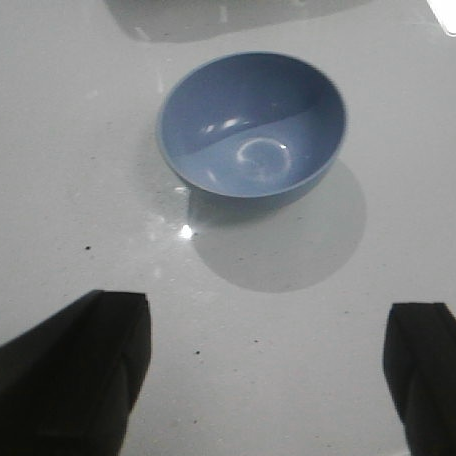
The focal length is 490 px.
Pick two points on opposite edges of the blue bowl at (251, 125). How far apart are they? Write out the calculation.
True size ~ 13.3 cm
Opposite edges: (158, 125), (344, 125)
Apparent size = 344 - 158 = 186 px
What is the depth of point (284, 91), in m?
0.396
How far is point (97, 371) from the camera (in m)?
0.085
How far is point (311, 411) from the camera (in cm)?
29.9
